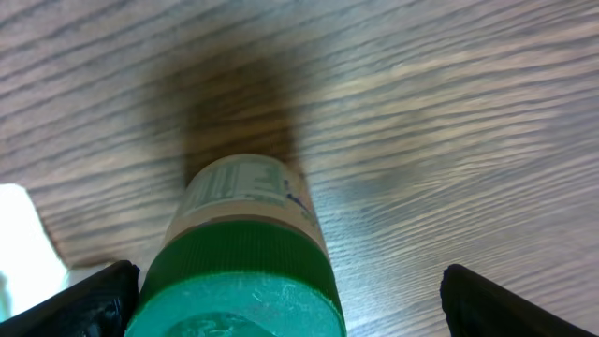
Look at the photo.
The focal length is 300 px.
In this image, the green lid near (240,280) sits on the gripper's left.
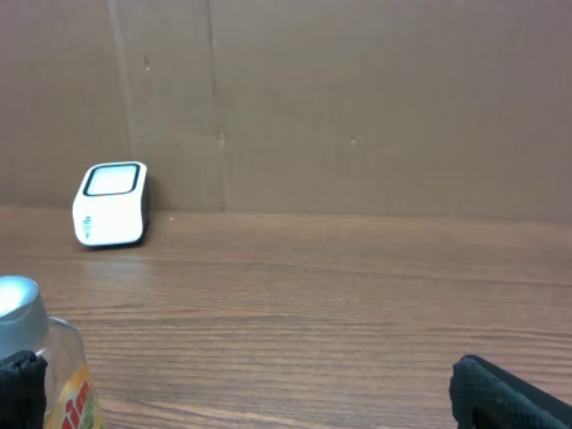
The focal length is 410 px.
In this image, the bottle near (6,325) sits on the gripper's left.
